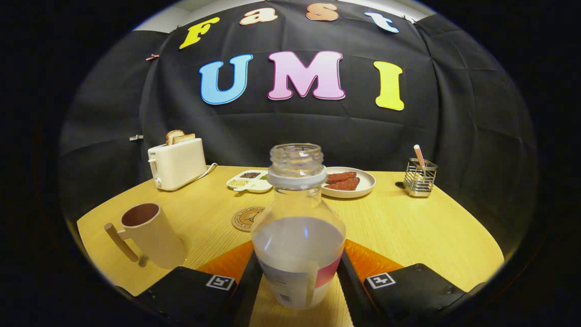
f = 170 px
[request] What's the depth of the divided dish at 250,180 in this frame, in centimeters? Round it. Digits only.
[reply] 48
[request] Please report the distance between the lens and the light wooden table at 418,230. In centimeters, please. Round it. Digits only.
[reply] 21
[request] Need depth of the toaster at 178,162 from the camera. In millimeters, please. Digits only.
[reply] 458
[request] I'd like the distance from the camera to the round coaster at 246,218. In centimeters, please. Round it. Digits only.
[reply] 28
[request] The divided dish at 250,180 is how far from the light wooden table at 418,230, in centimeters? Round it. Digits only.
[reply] 45
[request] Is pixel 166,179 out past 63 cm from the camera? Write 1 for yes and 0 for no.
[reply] 0
